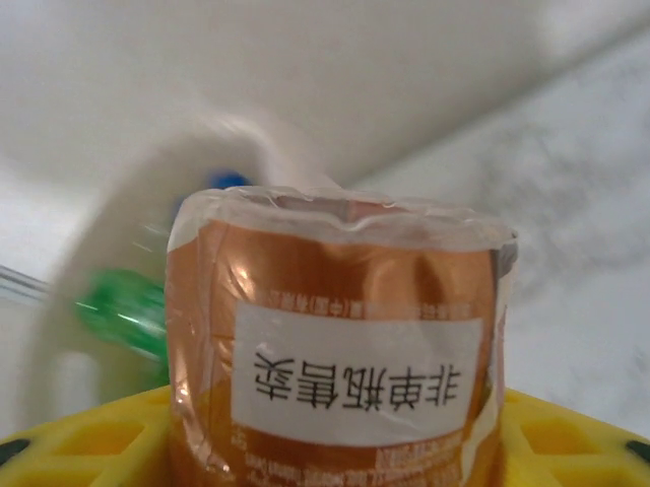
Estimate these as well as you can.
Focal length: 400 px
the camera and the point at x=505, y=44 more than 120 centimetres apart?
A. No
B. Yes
A.
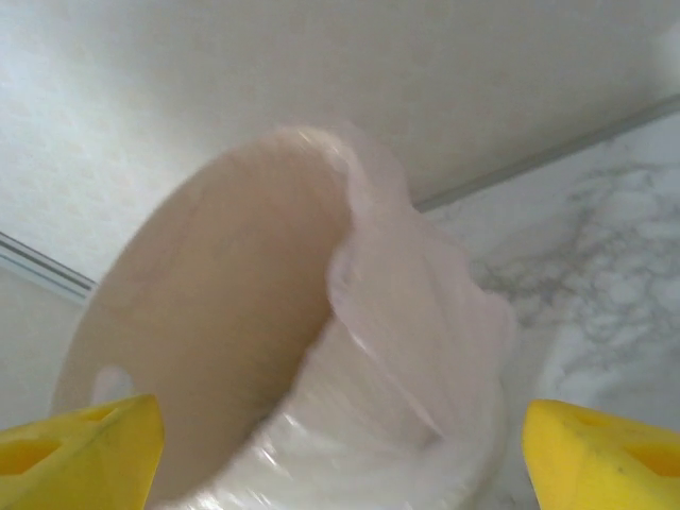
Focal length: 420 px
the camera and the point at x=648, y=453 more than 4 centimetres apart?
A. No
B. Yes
B.
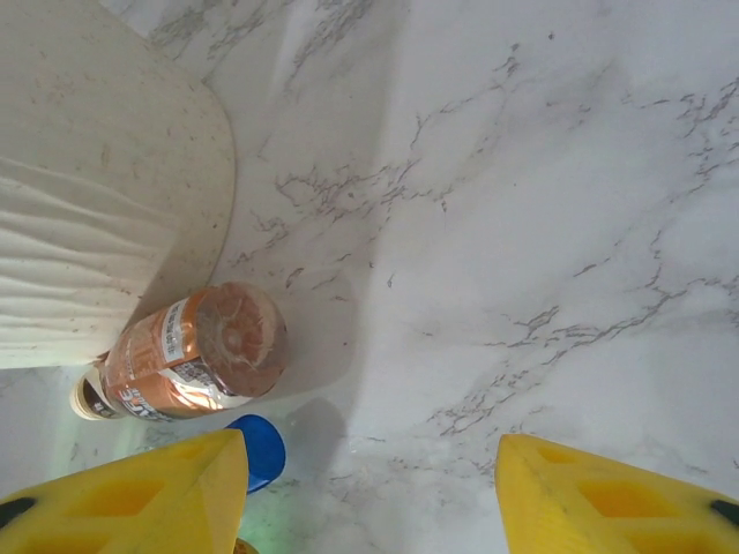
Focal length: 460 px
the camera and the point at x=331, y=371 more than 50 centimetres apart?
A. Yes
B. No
B.
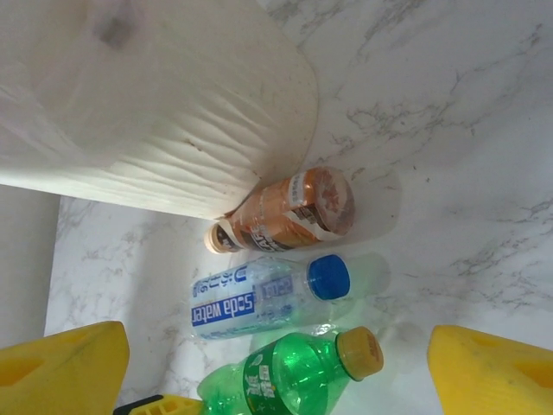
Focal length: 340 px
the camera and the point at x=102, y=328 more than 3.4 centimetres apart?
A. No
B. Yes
B.
